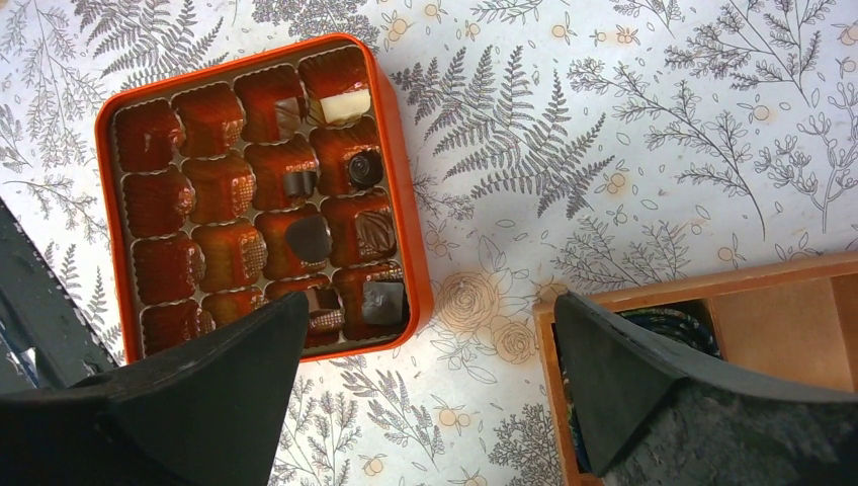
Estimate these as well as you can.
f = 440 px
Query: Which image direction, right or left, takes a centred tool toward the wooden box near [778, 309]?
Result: right
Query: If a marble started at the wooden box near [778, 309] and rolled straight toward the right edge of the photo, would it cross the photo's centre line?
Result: no
